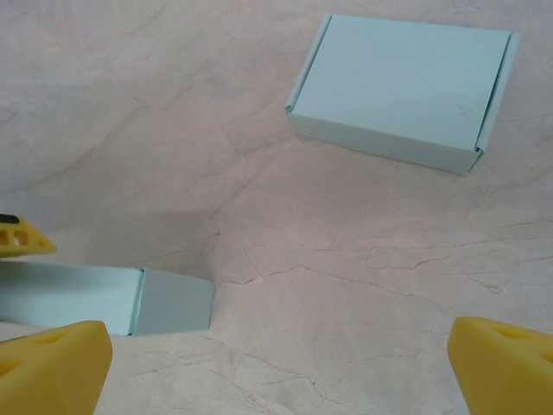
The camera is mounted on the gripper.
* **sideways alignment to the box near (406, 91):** 101 millimeters to the right
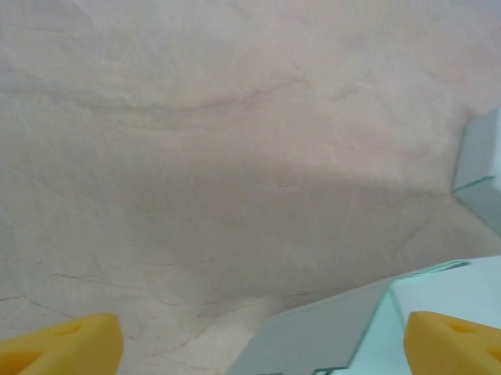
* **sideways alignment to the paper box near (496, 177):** 219 millimeters to the right
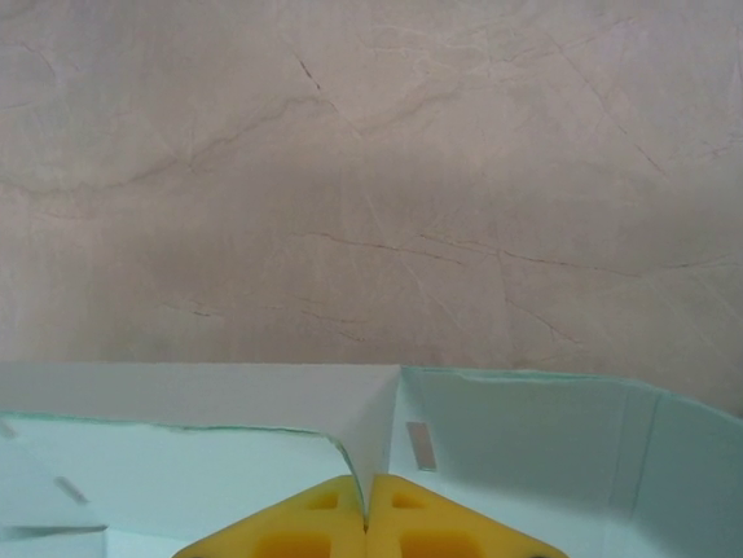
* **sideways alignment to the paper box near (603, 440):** 77 millimeters to the right
